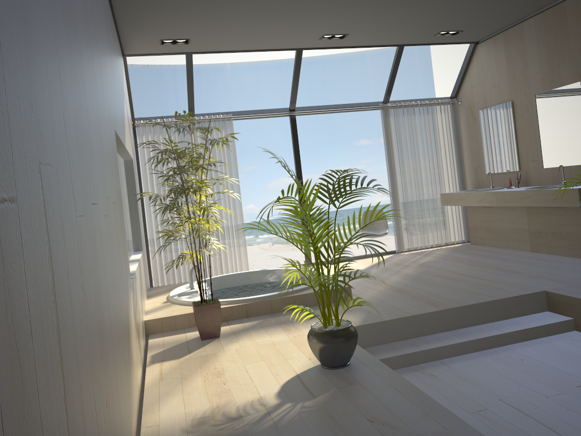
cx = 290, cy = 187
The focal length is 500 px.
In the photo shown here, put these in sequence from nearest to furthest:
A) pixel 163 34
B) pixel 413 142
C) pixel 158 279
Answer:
pixel 163 34
pixel 158 279
pixel 413 142

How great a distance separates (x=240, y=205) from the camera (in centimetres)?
643

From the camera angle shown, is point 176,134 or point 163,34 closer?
point 163,34

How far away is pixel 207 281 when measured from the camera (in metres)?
5.69

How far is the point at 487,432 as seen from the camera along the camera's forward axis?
2529mm

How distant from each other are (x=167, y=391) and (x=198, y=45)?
385cm

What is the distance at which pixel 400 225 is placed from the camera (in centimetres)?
699

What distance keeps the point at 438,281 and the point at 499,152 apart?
2.47 meters

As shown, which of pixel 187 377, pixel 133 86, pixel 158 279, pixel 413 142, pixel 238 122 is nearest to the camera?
pixel 187 377

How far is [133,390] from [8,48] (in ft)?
6.85

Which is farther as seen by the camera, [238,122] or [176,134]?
[238,122]

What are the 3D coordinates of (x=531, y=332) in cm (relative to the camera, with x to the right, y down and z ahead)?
(182, 109, 378)

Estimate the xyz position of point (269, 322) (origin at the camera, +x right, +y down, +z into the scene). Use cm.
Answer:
(-17, 110, 409)

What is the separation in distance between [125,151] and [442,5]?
346cm

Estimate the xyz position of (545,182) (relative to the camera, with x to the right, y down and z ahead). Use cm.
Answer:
(296, -6, 584)

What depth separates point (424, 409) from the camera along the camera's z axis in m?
2.29

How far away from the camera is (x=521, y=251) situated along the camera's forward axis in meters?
6.14

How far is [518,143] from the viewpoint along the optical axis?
20.4ft

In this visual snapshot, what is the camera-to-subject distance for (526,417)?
8.64 ft

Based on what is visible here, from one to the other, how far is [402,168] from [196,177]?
2861 millimetres

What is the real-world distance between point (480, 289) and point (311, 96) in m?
13.5

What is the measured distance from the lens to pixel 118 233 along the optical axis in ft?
8.60

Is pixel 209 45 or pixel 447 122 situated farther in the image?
pixel 447 122
